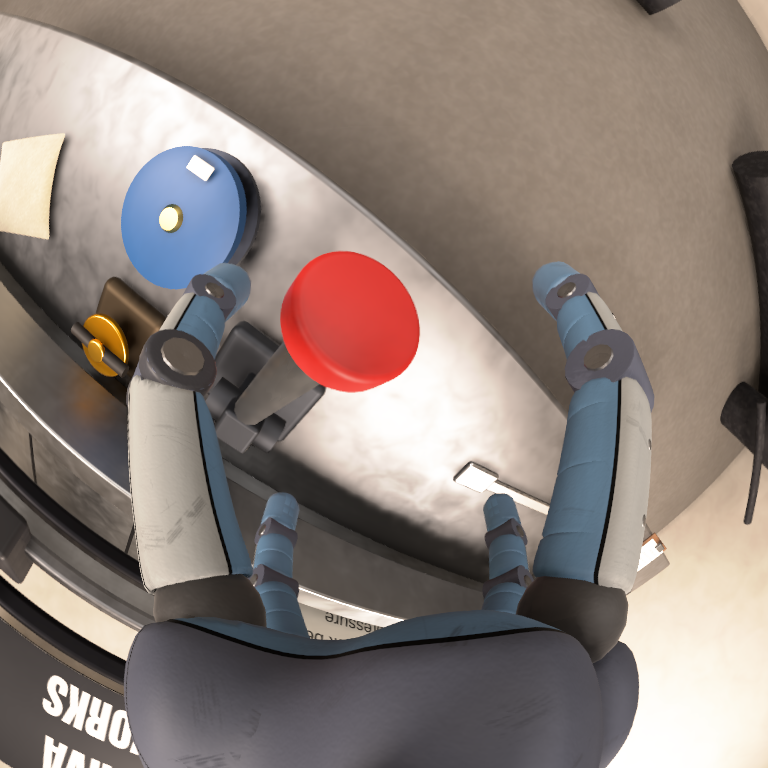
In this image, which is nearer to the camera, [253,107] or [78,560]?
[78,560]

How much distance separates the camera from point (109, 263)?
1.209 ft

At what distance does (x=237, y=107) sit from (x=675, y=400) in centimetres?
289.3

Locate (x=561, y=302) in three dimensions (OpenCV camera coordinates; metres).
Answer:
(0.051, -0.023, 0.083)

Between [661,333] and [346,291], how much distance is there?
6.615 ft

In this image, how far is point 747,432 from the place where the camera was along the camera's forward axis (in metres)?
1.401

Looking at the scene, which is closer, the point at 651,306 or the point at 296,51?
the point at 296,51

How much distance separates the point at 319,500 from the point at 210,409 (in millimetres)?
335

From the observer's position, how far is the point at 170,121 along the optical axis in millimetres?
280

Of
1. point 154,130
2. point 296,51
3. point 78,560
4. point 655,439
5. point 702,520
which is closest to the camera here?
point 154,130

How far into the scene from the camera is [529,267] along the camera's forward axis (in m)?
1.226

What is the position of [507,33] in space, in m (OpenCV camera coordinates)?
(0.499, -1.415, 0.709)

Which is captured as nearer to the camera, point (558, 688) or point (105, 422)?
point (558, 688)

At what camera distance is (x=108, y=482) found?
0.308 m

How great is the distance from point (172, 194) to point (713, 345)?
8.899ft

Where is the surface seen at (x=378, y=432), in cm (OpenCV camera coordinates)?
(-0.9, 7.9, 53.3)

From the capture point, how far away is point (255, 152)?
322mm

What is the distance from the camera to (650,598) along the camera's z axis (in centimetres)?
210.3

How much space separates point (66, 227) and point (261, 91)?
39.24 inches

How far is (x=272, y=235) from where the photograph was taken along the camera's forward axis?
37.9 centimetres

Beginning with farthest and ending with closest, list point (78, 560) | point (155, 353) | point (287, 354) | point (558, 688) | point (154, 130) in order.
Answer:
1. point (78, 560)
2. point (154, 130)
3. point (287, 354)
4. point (155, 353)
5. point (558, 688)

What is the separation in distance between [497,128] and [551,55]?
1.666ft

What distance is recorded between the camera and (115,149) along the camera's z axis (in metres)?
0.282
